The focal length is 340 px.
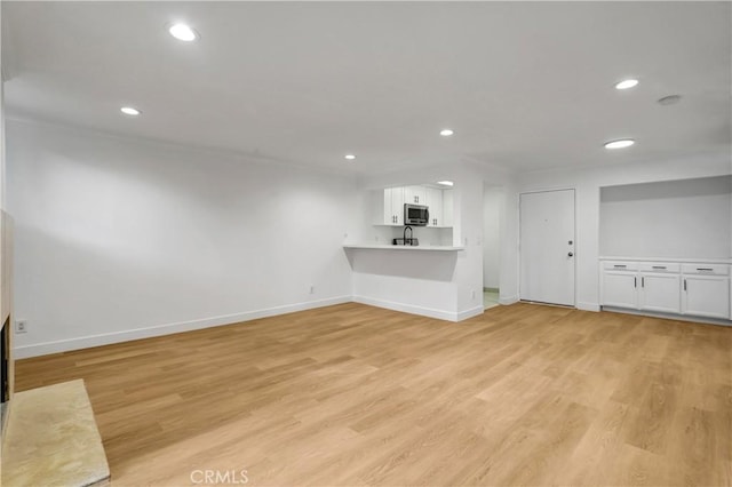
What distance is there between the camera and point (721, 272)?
4.57m

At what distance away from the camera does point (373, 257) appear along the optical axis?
6.02 m

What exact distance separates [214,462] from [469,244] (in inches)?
165

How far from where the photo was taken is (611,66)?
2.28 metres

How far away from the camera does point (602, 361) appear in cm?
328

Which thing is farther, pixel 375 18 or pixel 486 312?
pixel 486 312

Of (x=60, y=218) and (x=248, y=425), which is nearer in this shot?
(x=248, y=425)

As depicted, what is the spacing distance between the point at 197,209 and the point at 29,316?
197cm

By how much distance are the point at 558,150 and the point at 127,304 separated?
18.8 feet

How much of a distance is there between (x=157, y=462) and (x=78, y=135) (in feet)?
11.7

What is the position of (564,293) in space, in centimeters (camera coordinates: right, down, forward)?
(339, 85, 576)

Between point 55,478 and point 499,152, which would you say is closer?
point 55,478

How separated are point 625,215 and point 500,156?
2.63 m

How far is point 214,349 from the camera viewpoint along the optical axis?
12.1ft

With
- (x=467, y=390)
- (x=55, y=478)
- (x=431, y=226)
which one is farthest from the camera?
(x=431, y=226)

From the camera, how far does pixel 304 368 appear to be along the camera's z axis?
314cm

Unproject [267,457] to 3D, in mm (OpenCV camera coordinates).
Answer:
(-545, 1182, 1855)

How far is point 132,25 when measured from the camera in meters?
1.85

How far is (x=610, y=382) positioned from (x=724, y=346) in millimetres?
2139

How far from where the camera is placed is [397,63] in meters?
2.24

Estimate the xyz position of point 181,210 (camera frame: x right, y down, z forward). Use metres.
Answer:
(-2.37, -0.42, 4.32)

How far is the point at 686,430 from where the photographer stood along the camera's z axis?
211cm

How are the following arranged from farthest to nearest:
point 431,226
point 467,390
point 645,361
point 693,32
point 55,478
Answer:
point 431,226
point 645,361
point 467,390
point 693,32
point 55,478
